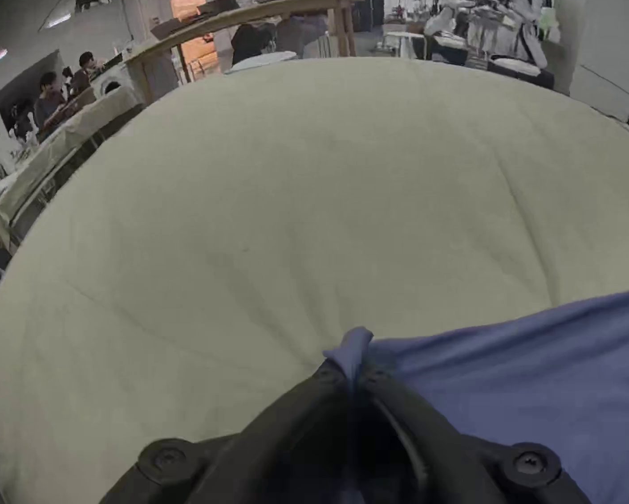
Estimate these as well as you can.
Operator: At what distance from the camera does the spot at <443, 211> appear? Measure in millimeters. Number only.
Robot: 179
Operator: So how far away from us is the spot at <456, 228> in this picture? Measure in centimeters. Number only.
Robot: 16.7
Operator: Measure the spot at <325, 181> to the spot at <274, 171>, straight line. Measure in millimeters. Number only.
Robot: 57
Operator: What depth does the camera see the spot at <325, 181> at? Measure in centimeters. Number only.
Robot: 22.1
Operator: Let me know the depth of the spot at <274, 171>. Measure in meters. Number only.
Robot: 0.243
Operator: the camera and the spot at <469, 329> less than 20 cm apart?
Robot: yes
